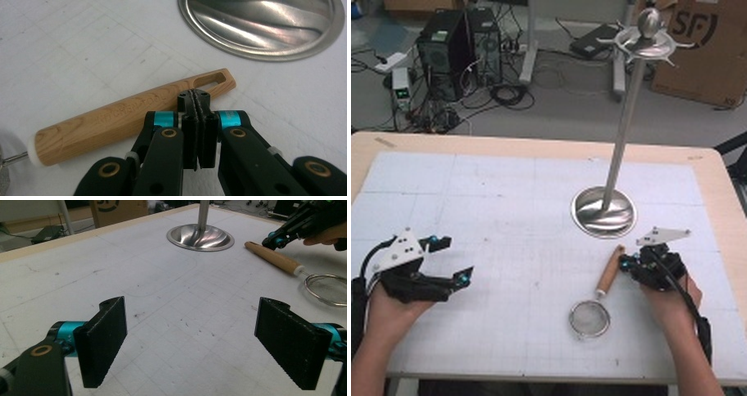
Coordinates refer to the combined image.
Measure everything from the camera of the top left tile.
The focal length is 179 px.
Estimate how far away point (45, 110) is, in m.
0.118
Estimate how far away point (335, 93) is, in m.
0.117
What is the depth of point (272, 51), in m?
0.132
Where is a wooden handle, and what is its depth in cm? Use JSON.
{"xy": [123, 117], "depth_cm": 9.2}
